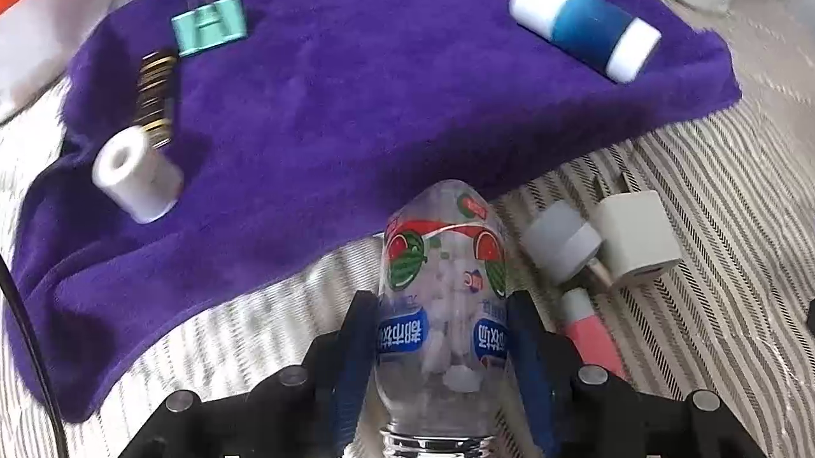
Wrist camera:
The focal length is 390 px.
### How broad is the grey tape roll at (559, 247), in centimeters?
2.3

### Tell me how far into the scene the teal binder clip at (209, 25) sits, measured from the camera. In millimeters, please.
183

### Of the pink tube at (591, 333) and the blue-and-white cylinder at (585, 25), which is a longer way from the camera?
blue-and-white cylinder

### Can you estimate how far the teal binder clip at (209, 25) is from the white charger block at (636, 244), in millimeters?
242

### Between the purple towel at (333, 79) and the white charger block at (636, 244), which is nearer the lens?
white charger block

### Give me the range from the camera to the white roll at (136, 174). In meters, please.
0.118

